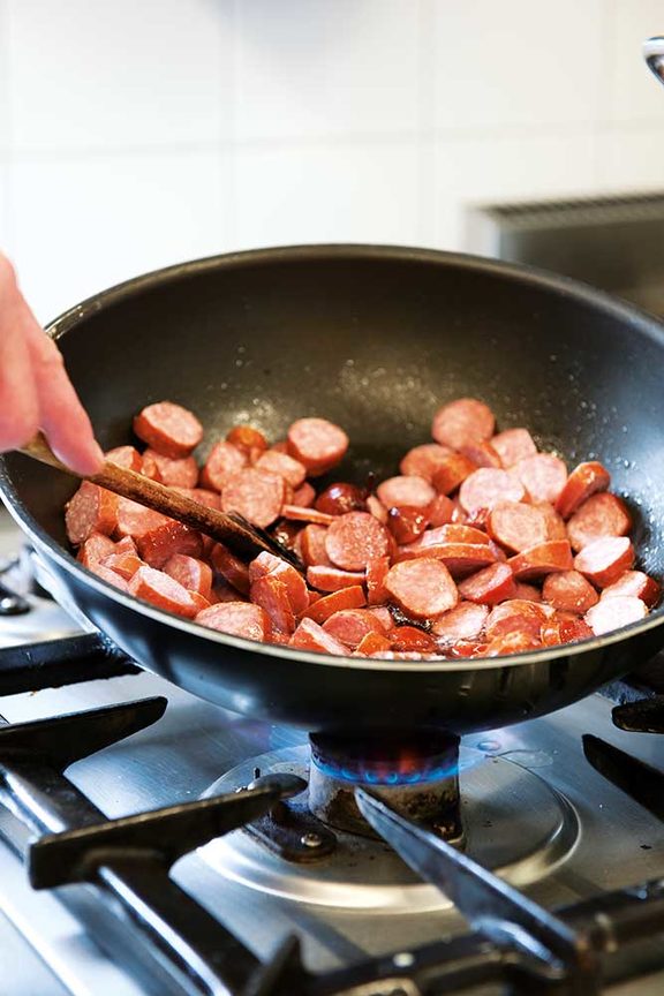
What is the distance between the camera and the sliced sausage near 453,556 in mm?

891 mm

If you measured from the camera, would the wooden spoon or pixel 243,303 be closer?

The wooden spoon

What's the spatial distance between the browned sausage slice near 422,588 and the stove drip tray near 369,867 in mm?

160 mm

Guess how far the stove drip tray is from the lens. [mm]

755 mm

Is pixel 72,427 more than 300 mm from where the picture was taken? Answer yes or no.

Yes

